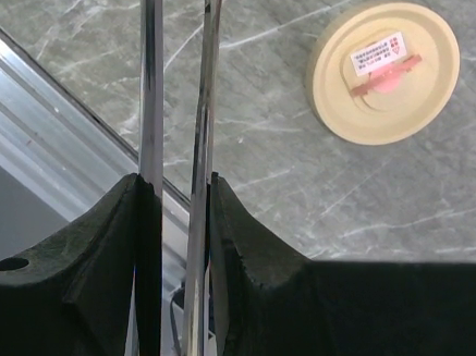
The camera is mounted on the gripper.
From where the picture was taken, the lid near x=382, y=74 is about 326 millimetres away.
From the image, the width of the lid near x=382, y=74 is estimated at 118 millimetres.
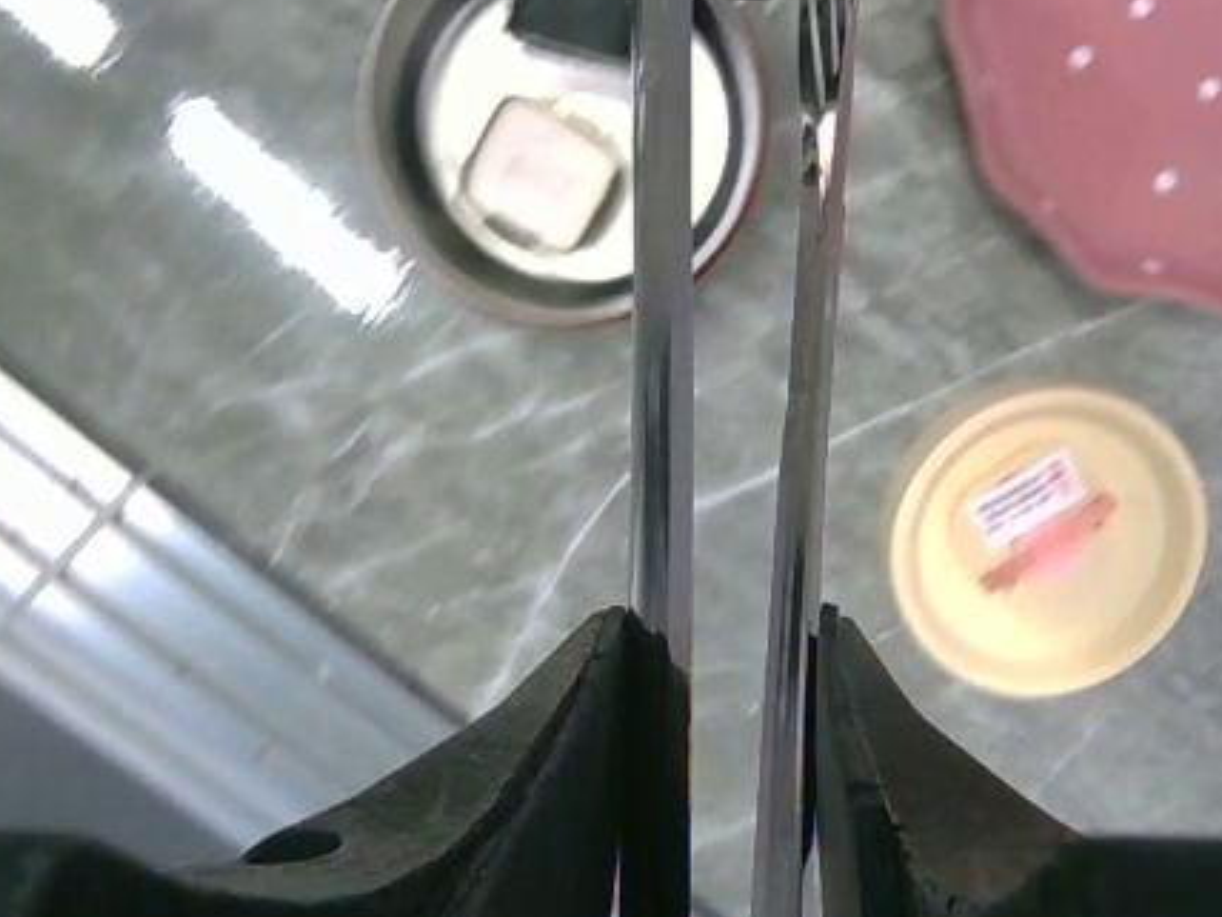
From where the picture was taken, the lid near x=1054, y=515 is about 393 millimetres away.
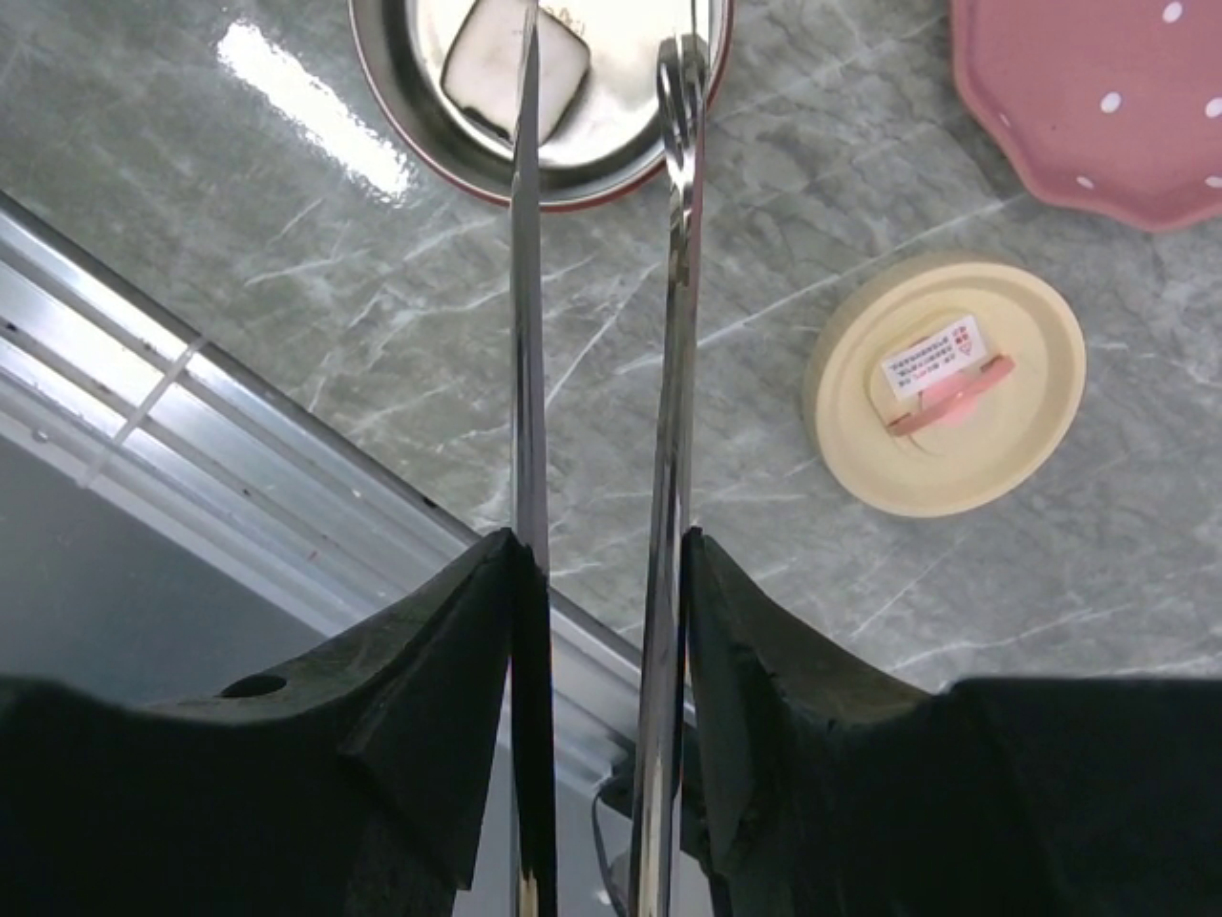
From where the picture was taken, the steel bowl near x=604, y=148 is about 268 millimetres away.
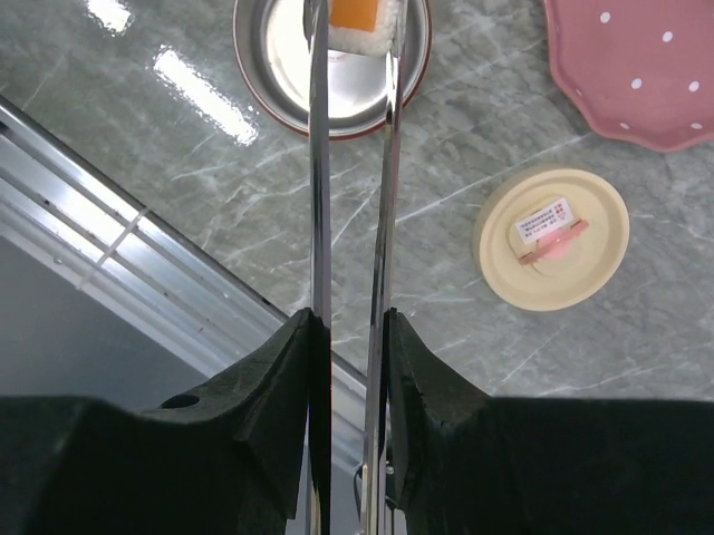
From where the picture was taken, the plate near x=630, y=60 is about 295 millimetres away.
